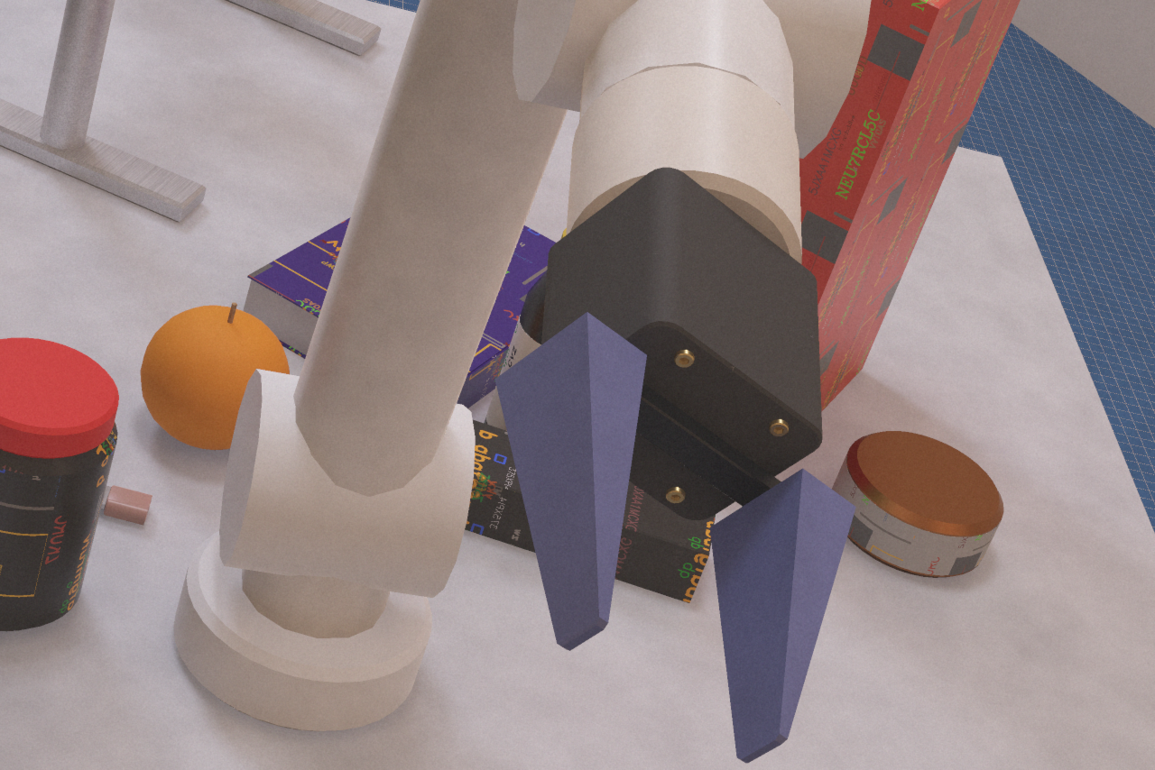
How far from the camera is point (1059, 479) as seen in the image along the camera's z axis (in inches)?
54.13

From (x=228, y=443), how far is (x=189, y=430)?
20 millimetres

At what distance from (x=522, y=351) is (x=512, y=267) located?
0.490ft

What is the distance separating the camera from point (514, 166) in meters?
0.88

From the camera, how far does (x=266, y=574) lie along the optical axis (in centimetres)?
101.5

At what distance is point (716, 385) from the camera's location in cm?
61.8

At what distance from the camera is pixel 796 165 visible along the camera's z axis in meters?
0.69

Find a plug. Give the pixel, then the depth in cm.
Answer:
(126, 504), 110.1 cm

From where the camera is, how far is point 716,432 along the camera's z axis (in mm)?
630

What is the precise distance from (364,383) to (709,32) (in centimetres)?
29.1

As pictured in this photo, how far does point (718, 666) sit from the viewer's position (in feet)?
3.75

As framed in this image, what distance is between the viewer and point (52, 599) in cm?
101.8

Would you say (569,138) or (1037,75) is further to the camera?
(1037,75)

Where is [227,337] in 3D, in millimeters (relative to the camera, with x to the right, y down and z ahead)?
(-160, -22, 1135)

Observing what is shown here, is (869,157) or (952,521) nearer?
(869,157)

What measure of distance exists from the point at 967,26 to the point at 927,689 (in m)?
0.32

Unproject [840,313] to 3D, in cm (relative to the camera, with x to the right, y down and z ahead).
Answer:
(13.4, -3.6, 126.3)

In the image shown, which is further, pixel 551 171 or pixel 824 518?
pixel 551 171
